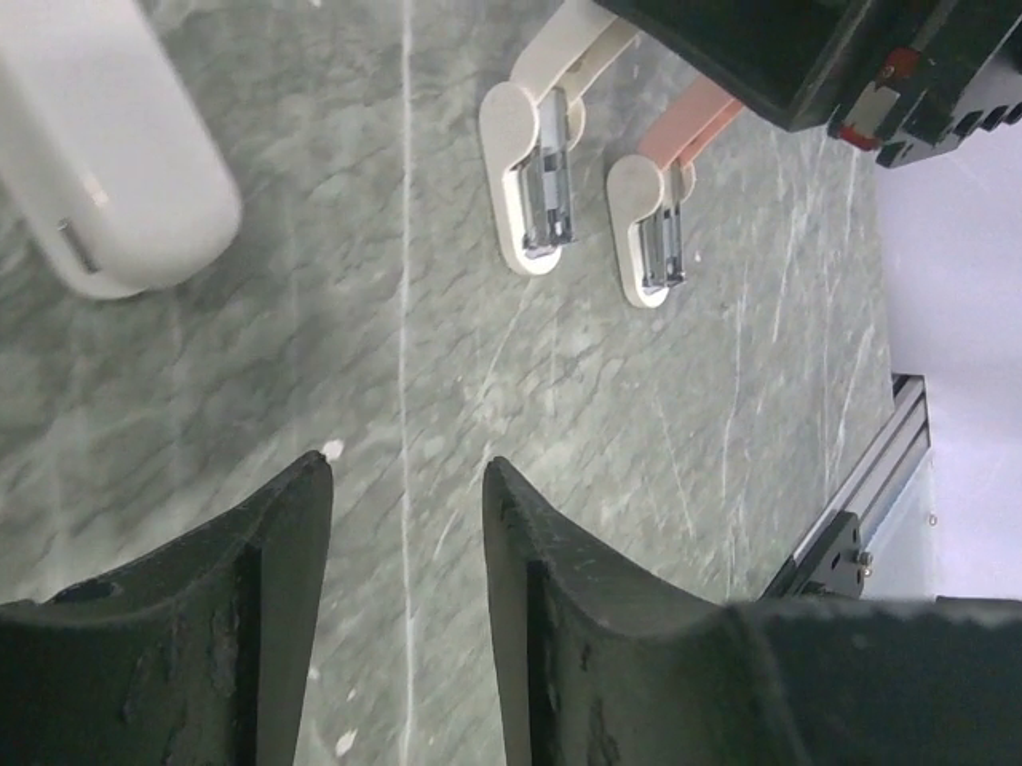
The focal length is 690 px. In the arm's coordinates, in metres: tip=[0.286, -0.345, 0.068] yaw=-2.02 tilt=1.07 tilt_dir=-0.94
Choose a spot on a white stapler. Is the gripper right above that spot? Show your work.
White stapler: at (93, 160)
Spot straight below the gripper: (269, 445)
Offset right in the picture ≈ -0.061 m
Offset up in the picture ≈ 0.056 m
Picture right, in the arm's axes = (cos(yaw), sin(yaw)) = (cos(-2.02), sin(-2.02)) = (-0.434, -0.901)
Picture up, in the arm's axes = (-sin(yaw), cos(yaw)) = (0.901, -0.434)
Move = offset right × picture right + offset up × picture up = -0.061 × (-0.434, -0.901) + 0.056 × (0.901, -0.434) = (0.077, 0.031) m
New position = tip + move = (0.286, -0.345) + (0.077, 0.031) = (0.363, -0.314) m
Distance to move = √(0.077² + 0.031²) = 0.083 m
Lined up (within 0.02 m)? 0.083 ≥ 0.02, so no
